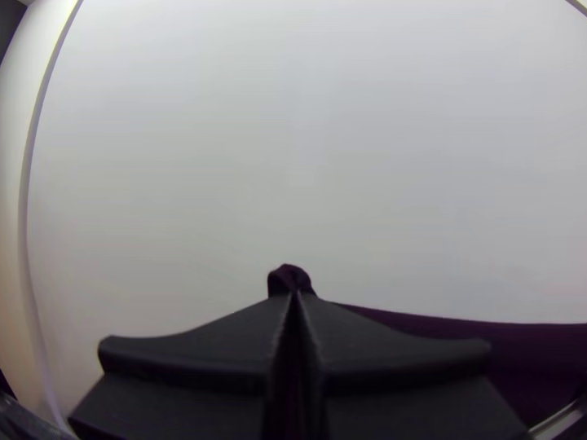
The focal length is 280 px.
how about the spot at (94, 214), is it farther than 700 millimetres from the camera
no
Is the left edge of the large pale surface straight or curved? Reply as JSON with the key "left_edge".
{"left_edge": "curved"}
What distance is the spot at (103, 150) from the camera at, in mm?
approximately 404 millimetres
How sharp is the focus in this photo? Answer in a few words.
Soft and slightly blurry
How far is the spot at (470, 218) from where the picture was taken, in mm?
approximately 347 millimetres
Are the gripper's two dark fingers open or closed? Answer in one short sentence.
The gripper's two dark fingers are closed together.
